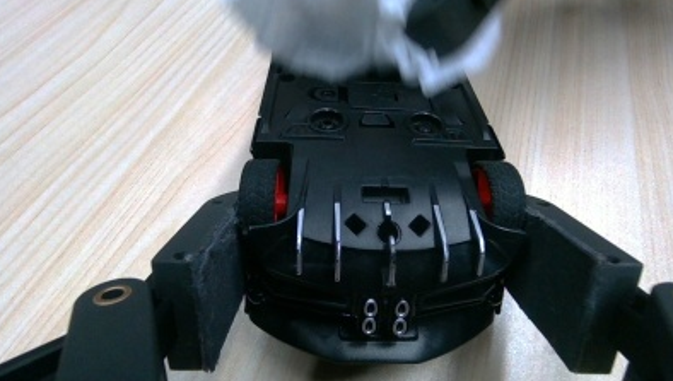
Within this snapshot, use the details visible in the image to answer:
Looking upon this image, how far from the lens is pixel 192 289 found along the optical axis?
6.3 cm

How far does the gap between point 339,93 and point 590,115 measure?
11.5 centimetres

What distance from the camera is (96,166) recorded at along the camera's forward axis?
15.2 centimetres

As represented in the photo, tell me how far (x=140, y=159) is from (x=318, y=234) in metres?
0.114

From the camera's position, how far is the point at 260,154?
8.9 cm

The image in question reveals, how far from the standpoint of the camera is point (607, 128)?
146 millimetres

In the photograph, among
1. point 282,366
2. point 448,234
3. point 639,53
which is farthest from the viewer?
point 639,53

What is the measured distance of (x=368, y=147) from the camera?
0.086 metres

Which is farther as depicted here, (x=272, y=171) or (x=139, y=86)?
(x=139, y=86)

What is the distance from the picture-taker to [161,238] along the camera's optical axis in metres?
0.132

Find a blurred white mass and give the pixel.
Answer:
(339,28)

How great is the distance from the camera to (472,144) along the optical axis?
8.7cm

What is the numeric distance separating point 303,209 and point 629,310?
2.38 inches

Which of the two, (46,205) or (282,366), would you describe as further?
(46,205)

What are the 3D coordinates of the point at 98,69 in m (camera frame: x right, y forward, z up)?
(-0.122, 0.189, 0.062)

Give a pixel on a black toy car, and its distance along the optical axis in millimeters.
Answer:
(376, 216), 74 millimeters

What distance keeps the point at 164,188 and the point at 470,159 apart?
0.114 m

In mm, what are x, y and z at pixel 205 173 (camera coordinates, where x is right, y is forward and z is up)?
(-51, 146, 7)

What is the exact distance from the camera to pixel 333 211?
7.5 cm
